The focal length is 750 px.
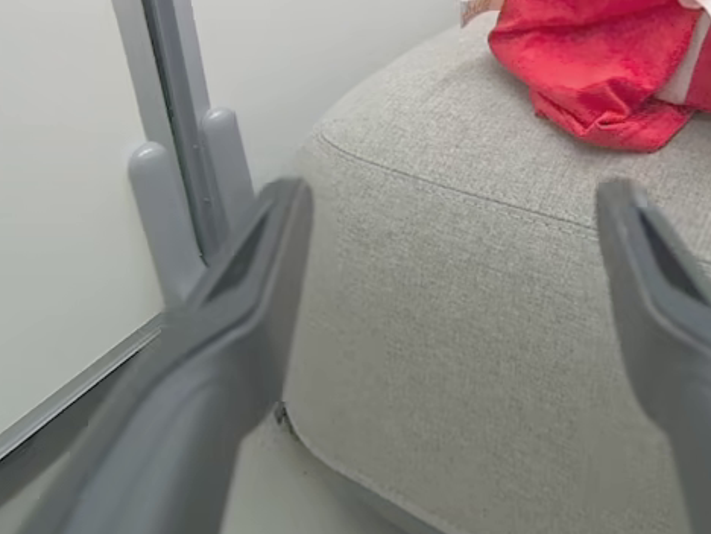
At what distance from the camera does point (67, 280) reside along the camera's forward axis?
0.655 m

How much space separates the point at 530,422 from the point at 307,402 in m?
0.180

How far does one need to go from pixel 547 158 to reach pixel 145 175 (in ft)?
1.371

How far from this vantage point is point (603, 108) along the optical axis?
339 millimetres

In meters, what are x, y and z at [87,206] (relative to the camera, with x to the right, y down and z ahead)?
(-0.215, -0.052, 0.646)

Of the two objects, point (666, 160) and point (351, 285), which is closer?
point (666, 160)

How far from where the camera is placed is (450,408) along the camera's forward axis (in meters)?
0.408

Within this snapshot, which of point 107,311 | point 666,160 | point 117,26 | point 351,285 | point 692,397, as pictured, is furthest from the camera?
point 107,311

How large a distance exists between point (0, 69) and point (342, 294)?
30.9 centimetres

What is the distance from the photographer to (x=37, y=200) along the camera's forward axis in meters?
0.610

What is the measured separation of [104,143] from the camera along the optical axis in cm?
63.6

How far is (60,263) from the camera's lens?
64.5cm

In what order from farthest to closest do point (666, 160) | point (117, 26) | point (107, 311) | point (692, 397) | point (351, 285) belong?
point (107, 311), point (117, 26), point (351, 285), point (666, 160), point (692, 397)

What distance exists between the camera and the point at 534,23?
0.383 meters

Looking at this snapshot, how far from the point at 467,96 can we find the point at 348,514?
1.238 ft

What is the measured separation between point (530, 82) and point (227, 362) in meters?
0.329

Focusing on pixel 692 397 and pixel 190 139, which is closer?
pixel 692 397

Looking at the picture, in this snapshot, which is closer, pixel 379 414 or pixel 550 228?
pixel 550 228

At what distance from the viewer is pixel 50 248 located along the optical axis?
63.4 cm

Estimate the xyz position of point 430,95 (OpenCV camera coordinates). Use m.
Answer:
(0.044, -0.101, 0.429)

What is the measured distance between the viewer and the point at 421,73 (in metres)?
0.459

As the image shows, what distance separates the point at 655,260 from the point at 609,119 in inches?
10.78

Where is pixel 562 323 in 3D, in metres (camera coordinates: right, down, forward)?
(0.095, 0.026, 0.338)
